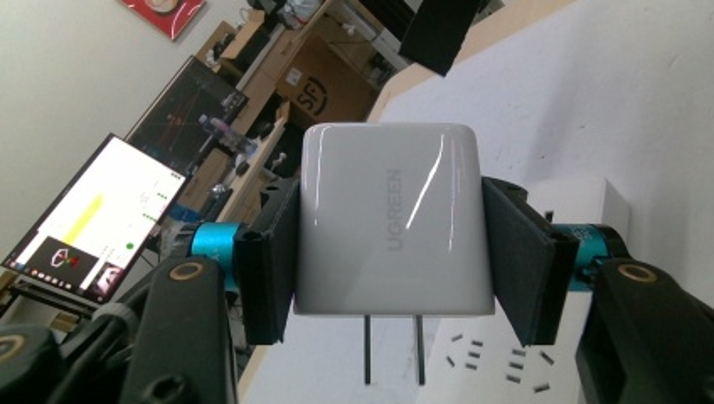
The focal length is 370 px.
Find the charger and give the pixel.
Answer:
[391, 219]

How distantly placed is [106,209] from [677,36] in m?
1.713

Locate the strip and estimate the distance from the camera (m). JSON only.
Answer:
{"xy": [581, 202], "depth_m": 0.198}

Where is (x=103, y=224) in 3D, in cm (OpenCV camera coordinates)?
(-100.2, 9.0, 143.3)

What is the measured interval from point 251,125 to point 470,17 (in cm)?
249.7

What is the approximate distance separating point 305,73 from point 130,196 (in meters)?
1.364

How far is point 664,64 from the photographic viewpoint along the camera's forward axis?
24.0cm

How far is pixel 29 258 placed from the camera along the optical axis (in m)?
1.317

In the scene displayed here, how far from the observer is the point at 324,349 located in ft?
1.175

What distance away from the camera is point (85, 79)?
245.4cm

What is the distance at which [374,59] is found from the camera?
9.082 ft

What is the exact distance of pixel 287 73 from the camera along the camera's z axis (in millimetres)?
2343

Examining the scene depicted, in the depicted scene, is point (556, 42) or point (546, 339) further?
point (556, 42)

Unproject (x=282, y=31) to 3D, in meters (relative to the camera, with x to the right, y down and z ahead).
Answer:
(-0.525, -1.194, 2.543)

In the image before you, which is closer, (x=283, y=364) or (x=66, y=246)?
(x=283, y=364)

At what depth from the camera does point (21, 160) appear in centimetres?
226.9

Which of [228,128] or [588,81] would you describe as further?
[228,128]

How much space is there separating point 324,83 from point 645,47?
2.354 m

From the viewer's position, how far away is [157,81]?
2.672 metres
